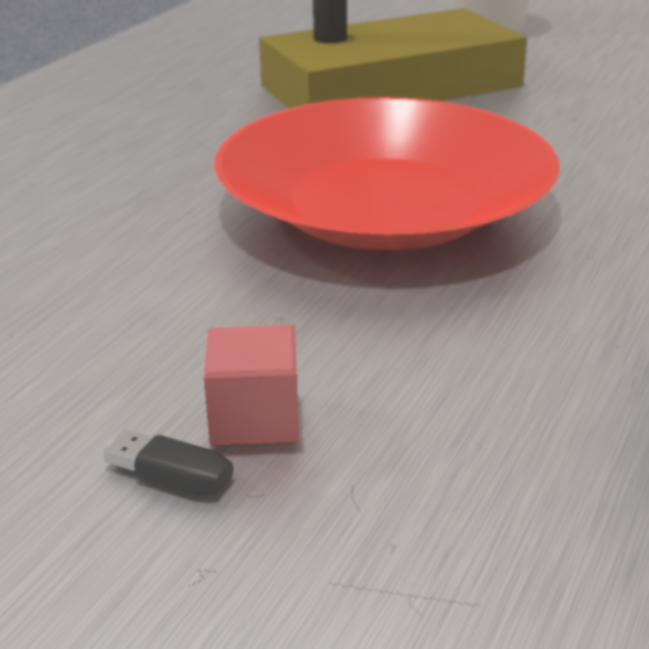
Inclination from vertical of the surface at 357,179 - 90°
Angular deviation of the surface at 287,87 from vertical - 0°
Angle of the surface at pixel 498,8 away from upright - 8°
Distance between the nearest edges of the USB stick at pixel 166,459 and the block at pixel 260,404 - 7 millimeters
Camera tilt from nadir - 58°
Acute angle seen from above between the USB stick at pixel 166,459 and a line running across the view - 25°
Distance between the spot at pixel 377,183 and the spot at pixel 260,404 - 195 millimeters
